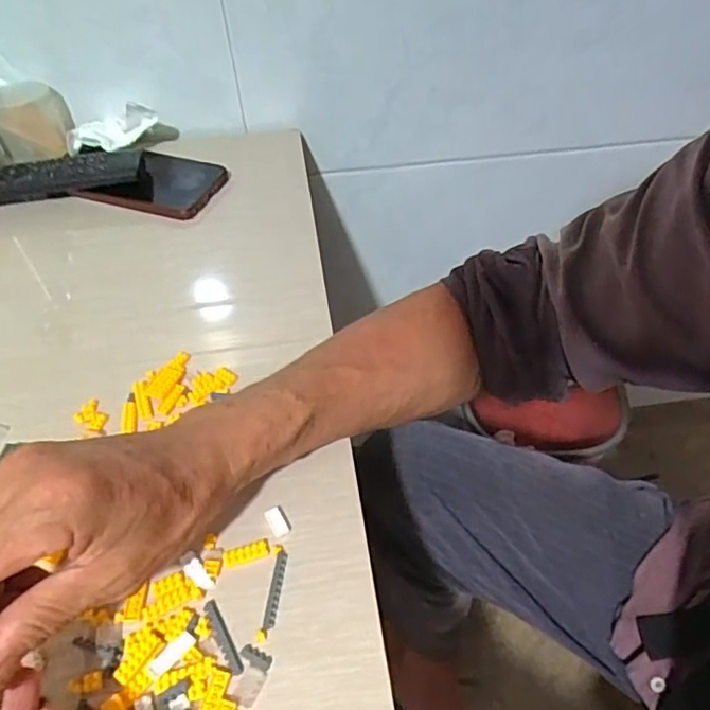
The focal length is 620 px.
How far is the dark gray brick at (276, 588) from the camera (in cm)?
32.8
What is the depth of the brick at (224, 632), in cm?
31.1
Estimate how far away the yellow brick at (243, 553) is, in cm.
33.9
